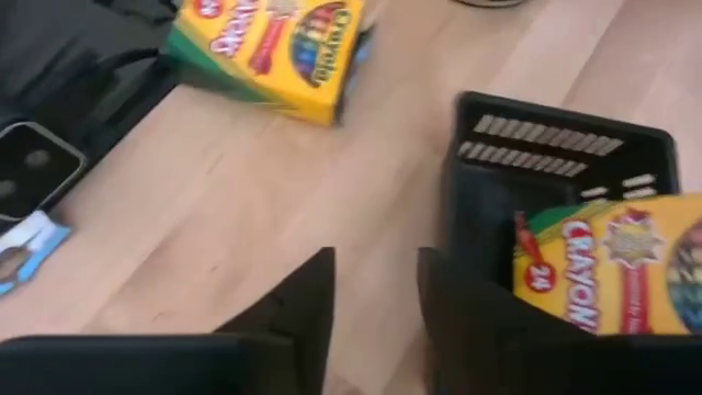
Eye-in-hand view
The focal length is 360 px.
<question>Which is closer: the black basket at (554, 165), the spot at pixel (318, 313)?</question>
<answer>the spot at pixel (318, 313)</answer>
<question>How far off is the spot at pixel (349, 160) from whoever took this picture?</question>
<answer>approximately 20.9cm</answer>
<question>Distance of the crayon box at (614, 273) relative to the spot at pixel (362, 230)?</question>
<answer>approximately 11.8cm</answer>
